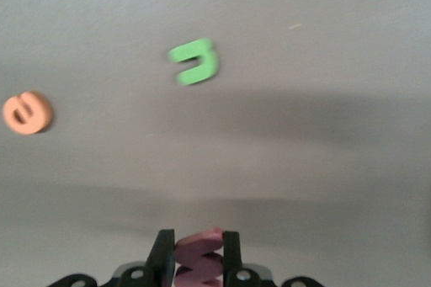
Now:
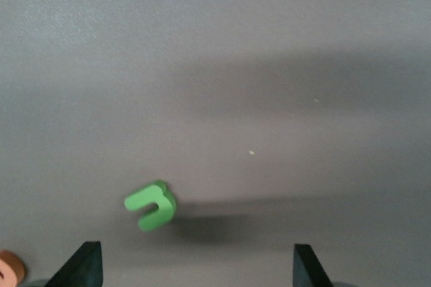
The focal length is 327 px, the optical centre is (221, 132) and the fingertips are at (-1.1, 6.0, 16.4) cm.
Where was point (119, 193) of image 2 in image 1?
[164, 48]
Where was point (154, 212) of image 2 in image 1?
[195, 67]
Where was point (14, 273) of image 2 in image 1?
[43, 112]
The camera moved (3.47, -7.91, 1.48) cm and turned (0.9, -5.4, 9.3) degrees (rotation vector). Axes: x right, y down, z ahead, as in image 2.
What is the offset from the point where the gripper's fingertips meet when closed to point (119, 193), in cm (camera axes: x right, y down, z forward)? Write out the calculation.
Match in image 1: (164, 48)
Lens distortion: small
Without the rotation = (164, 48) rotated by (-0.9, 5.4, -9.3) degrees = (183, 62)
Parallax in y = 62 − 193 = -131 px
Pixels from centre = 62 − 132 = -70 px
Depth = (focal length × move down − pixels from centre × move ahead) ÷ parallax = (327 × (-7.91) − (-70) × 1.48) ÷ (-131) = (-2586.57 − (-103.6)) ÷ (-131) = -2482.97 ÷ (-131) = 19.0 cm
Right of the camera = (x − centre x) × depth ÷ focal length = (119 − 221) × 19.0 ÷ 327 = -5.9 cm
Down from the camera = (y − centre y) × depth ÷ focal length = (193 − 132) × 19.0 ÷ 327 = 3.5 cm
Offset = (right, down, depth) − fingertips = (-5.9, 3.5, 19.0) − (-1.1, 6.0, 16.4) = (-4.8, -2.5, 2.6) cm
Would closing now pinch that exact spot? no
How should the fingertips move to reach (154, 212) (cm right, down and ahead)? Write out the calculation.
Match in image 1: (195, 67)
Lens distortion: small
Without the rotation = (195, 67) rotated by (-0.9, 5.4, -9.3) degrees = (216, 75)
Parallax in y = 75 − 212 = -137 px
Pixels from centre = 75 − 132 = -57 px
Depth = (focal length × move down − pixels from centre × move ahead) ÷ parallax = (327 × (-7.91) − (-57) × 1.48) ÷ (-137) = (-2586.57 − (-84.36)) ÷ (-137) = -2502.21 ÷ (-137) = 18.3 cm
Right of the camera = (x − centre x) × depth ÷ focal length = (154 − 221) × 18.3 ÷ 327 = -3.7 cm
Down from the camera = (y − centre y) × depth ÷ focal length = (212 − 132) × 18.3 ÷ 327 = 4.5 cm
Offset = (right, down, depth) − fingertips = (-3.7, 4.5, 18.3) − (-1.1, 6.0, 16.4) = (-2.6, -1.5, 1.9) cm
Would closing now pinch that exact spot? no
